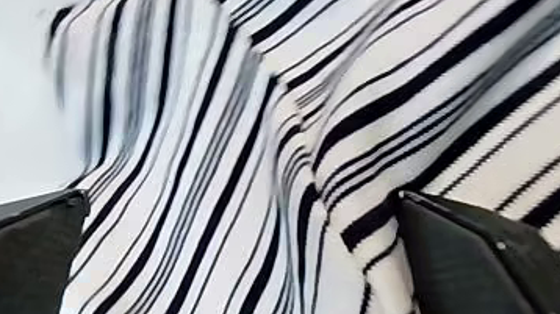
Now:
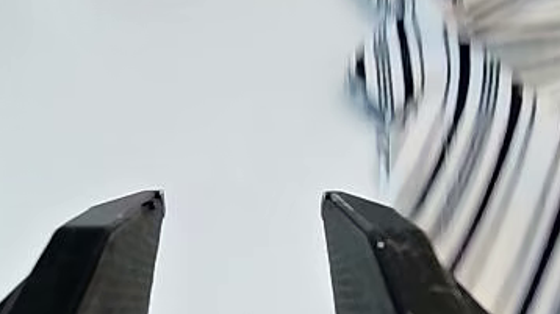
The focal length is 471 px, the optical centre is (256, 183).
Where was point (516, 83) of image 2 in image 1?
moved
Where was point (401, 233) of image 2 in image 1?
on the gripper
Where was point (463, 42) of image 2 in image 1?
moved
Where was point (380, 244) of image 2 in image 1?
on the gripper
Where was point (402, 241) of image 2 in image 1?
on the gripper
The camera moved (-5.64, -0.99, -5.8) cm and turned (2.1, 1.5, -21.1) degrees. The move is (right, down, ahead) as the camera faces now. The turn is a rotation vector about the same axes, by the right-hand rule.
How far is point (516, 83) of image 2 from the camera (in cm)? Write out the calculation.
In image 1: it moved, so can't triangulate
Depth ~ 18.7 cm
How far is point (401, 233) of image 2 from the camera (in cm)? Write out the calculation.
In image 1: it moves with the camera, so can't triangulate
Depth ~ 7.2 cm
